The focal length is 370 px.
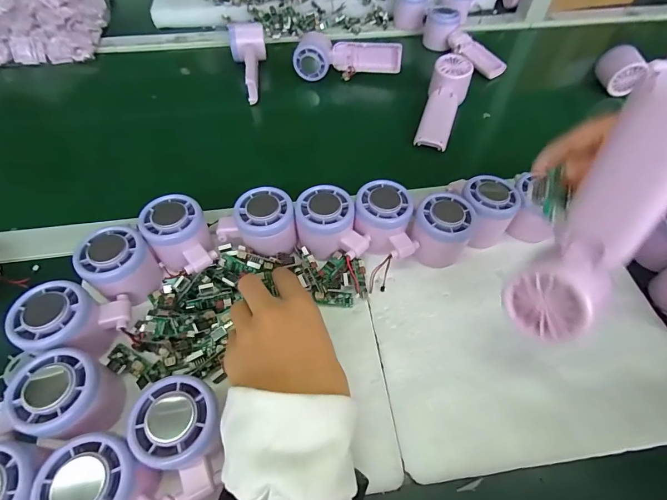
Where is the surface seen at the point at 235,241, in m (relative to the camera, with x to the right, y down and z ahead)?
(-0.096, -0.008, 0.360)

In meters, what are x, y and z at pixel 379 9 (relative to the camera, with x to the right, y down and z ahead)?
(0.085, -0.447, 0.683)

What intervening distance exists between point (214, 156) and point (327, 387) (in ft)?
2.370

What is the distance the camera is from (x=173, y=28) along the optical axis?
2.188 feet

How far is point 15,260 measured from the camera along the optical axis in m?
0.366

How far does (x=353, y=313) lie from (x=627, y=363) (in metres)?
0.244

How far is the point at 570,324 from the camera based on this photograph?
235mm

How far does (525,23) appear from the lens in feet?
2.307

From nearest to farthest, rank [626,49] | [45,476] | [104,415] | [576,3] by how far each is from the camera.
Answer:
[45,476] < [104,415] < [626,49] < [576,3]

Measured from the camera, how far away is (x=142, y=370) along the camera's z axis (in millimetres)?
301

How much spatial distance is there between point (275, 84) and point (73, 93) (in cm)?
33.7

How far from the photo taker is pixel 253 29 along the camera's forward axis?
577 millimetres

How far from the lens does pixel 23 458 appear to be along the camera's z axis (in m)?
0.226

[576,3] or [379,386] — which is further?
[576,3]

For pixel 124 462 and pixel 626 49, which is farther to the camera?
pixel 626 49

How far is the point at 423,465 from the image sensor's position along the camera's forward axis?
0.282 m

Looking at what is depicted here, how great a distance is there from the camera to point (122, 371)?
299 mm

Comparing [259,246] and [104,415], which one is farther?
[259,246]

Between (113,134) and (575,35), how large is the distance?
99.6 centimetres

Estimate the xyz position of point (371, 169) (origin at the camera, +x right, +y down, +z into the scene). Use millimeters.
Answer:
(68, -143, 652)

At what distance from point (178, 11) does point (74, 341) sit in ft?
2.070

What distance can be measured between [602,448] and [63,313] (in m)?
0.429

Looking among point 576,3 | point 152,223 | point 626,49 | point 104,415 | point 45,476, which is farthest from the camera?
point 576,3
